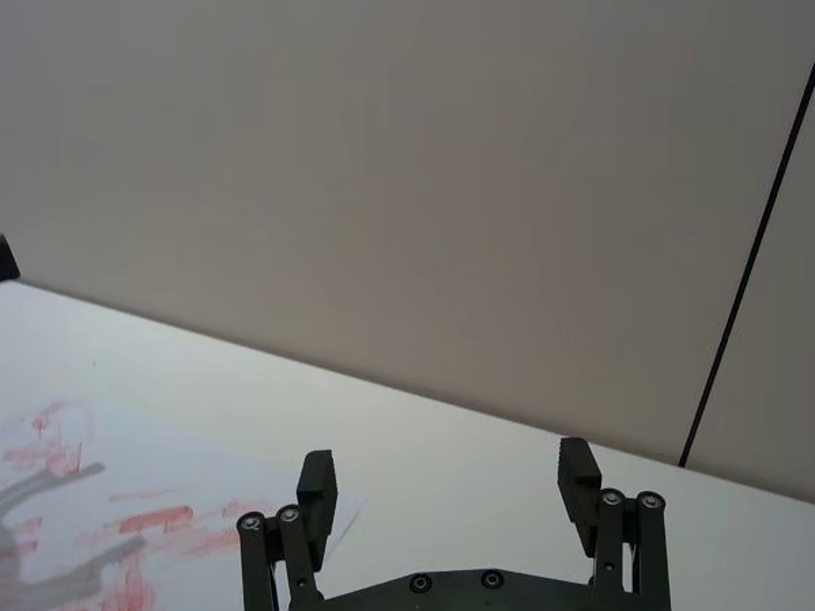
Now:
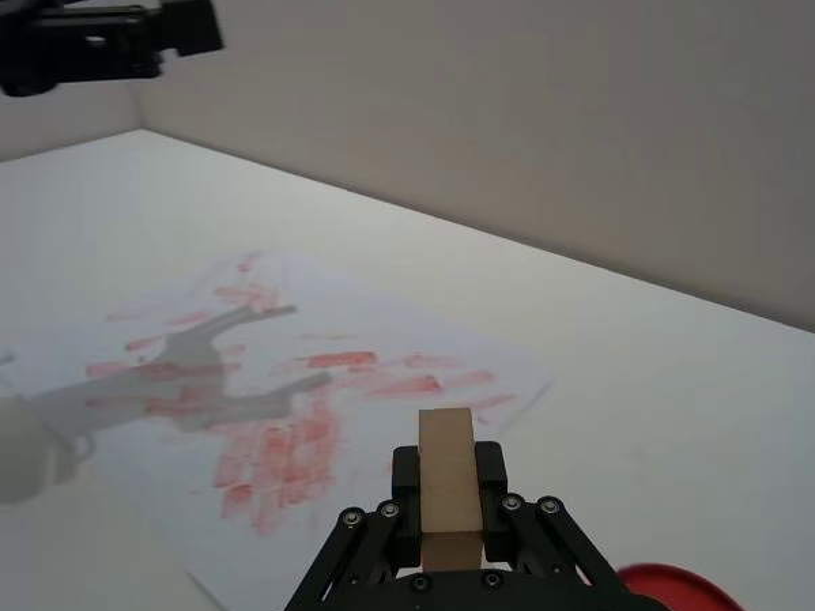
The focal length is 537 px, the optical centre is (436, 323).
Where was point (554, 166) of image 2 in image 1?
[353, 308]
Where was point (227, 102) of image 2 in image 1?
[16, 231]
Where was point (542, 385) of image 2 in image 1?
[350, 518]
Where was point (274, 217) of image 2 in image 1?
[75, 358]
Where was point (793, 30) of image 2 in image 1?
[513, 223]
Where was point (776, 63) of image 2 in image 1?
[506, 243]
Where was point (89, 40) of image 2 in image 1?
out of view
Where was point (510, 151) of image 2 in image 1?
[314, 294]
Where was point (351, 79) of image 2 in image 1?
[158, 223]
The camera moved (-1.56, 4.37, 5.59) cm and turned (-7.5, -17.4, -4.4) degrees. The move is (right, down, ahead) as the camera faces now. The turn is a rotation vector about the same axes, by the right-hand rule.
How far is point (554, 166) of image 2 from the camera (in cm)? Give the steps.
Match in image 1: (353, 308)
Lens distortion: small
With the camera's turn undone = (353, 308) rotated by (7.5, 17.4, 4.4) degrees = (522, 236)
Disparity in y = 236 − 166 = 70 px
Pixels from centre = 236 − 323 = -87 px
Depth = (focal length × move down − pixels from centre × move ahead) / disparity = (537 × 4.37 − (-87) × 5.59) / 70 = (2346.69 − (-486.33)) / 70 = 2833.02 / 70 = 40.5 cm
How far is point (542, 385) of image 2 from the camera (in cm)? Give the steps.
Match in image 1: (350, 518)
Lens distortion: small
With the camera's turn undone = (350, 518) rotated by (7.5, 17.4, 4.4) degrees = (503, 440)
Disparity in y = 440 − 385 = 55 px
Pixels from centre = 440 − 323 = 117 px
Depth = (focal length × move down − pixels from centre × move ahead) / disparity = (537 × 4.37 − 117 × 5.59) / 55 = (2346.69 − 654.03) / 55 = 1692.66 / 55 = 30.8 cm
